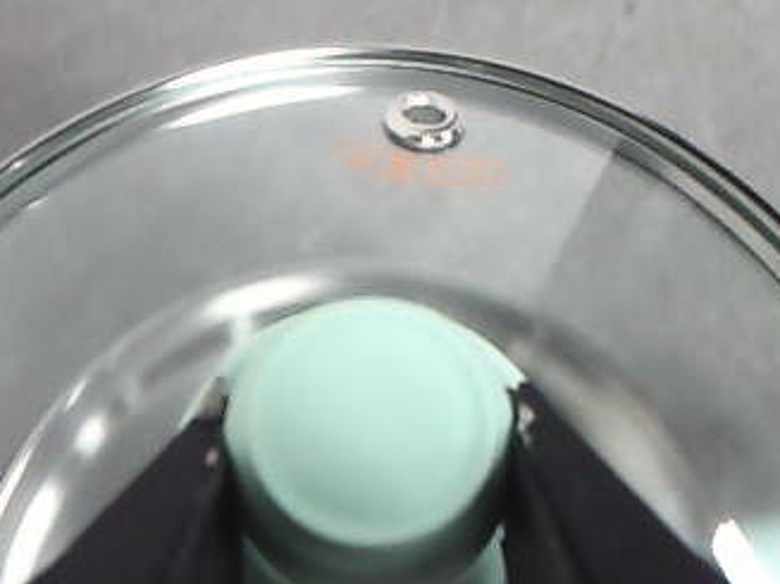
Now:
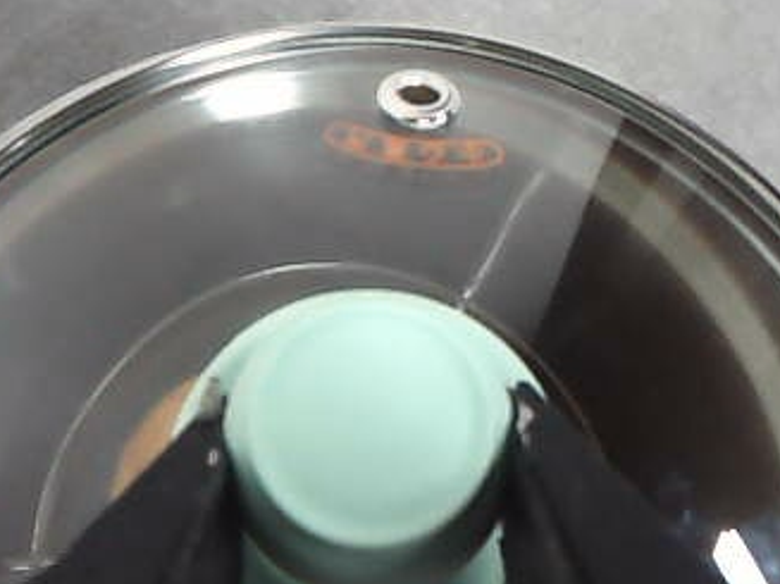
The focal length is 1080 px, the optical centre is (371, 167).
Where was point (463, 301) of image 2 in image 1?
hidden
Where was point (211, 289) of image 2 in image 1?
hidden
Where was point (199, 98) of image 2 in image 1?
moved
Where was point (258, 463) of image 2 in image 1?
moved
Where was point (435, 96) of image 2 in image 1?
moved
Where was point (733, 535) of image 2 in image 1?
out of view
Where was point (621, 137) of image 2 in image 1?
moved
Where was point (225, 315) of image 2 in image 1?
hidden
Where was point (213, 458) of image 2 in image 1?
on the gripper
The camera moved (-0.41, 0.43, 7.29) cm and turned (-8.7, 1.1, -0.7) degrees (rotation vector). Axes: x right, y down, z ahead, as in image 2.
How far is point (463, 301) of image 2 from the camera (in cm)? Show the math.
In image 1: hidden, so can't triangulate
Depth by eye ≈ 17.0 cm
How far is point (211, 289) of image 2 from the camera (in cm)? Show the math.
In image 1: hidden, so can't triangulate
Depth by eye ≈ 17.3 cm
